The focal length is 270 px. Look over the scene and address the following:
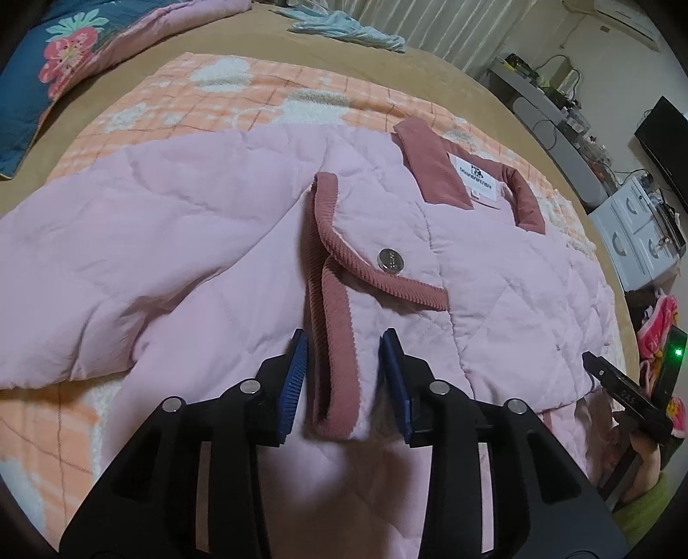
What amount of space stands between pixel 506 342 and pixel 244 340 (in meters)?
0.14

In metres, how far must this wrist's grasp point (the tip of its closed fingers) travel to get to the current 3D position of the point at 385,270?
0.04

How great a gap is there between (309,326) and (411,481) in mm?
87

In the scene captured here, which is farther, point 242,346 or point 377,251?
point 377,251

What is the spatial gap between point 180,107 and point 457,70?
1.40 metres

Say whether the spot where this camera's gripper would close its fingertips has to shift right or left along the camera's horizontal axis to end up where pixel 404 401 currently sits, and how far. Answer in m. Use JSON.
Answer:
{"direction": "right", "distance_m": 0.019}

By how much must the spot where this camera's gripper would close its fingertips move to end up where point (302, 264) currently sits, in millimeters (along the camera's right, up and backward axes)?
(-20, 39, -2)

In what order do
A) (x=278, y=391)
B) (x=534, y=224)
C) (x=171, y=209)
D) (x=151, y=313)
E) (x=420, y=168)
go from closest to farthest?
(x=278, y=391) < (x=151, y=313) < (x=171, y=209) < (x=420, y=168) < (x=534, y=224)

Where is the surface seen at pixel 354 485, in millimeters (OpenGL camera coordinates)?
(5, -91, -87)

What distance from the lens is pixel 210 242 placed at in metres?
0.12

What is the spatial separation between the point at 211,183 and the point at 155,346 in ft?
0.34

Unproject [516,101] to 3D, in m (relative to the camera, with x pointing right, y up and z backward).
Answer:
(1.440, 1.427, -1.494)

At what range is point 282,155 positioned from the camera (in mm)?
183

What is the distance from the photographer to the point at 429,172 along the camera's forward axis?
0.753ft

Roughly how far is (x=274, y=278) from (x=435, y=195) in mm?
166

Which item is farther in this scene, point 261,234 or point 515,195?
point 515,195

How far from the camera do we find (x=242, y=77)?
0.920 feet

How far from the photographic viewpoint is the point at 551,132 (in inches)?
47.64

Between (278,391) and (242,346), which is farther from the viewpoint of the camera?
(242,346)

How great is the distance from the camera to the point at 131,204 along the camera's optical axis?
115 mm

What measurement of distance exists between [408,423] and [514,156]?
57.0 cm

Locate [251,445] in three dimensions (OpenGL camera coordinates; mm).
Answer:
(-23, -44, -54)

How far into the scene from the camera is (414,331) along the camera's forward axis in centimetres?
12.2

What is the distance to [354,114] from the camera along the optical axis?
30.5 cm

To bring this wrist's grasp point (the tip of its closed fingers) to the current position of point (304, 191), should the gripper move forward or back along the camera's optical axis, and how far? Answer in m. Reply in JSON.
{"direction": "forward", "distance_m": 0.034}

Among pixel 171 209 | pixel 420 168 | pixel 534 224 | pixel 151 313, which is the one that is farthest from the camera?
pixel 534 224

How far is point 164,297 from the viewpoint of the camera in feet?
0.33
